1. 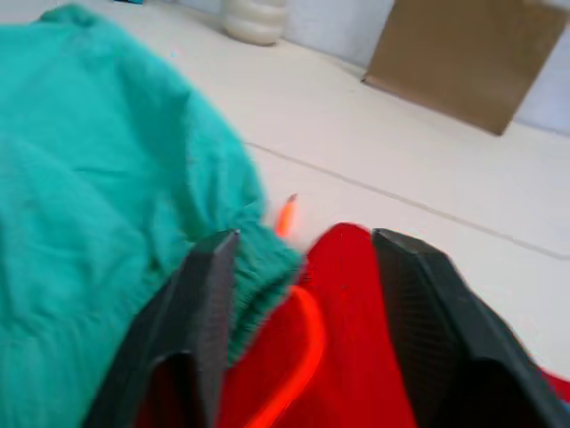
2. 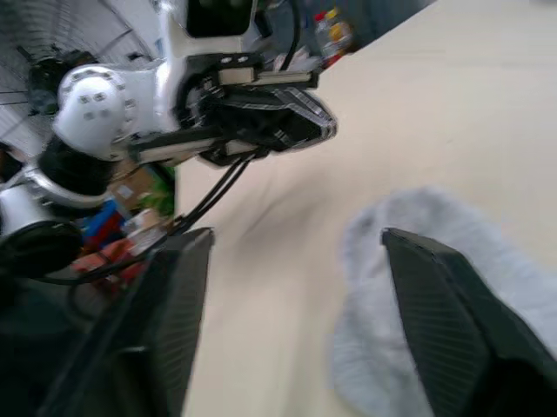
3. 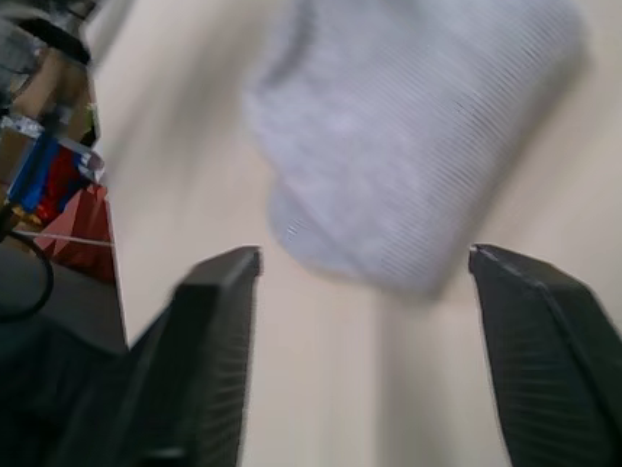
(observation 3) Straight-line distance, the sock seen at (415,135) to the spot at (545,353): 0.090 metres.
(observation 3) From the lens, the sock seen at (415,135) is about 0.150 metres away.
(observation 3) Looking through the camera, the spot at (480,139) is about 0.140 metres away.
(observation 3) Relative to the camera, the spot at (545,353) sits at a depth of 0.070 metres.
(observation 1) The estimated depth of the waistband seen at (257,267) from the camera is 0.105 metres.
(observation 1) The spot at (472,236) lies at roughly 0.252 metres from the camera.
